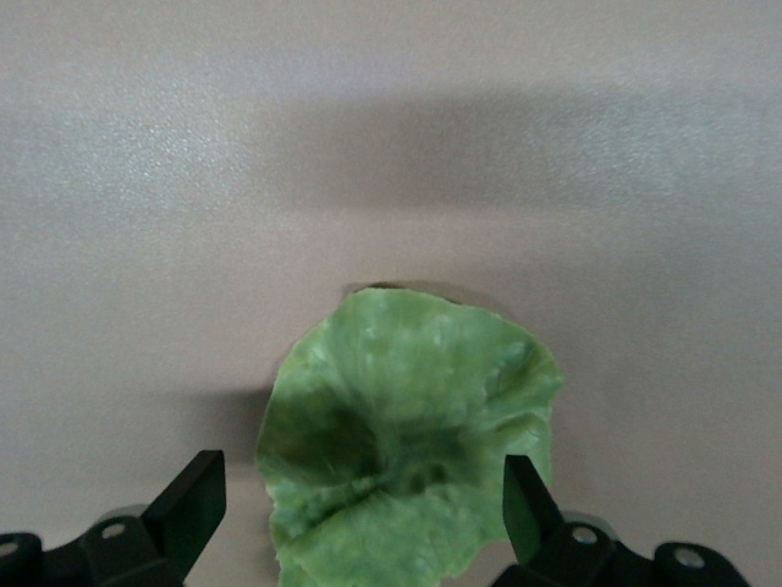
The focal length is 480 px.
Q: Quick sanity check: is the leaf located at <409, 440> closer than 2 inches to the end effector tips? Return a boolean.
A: true
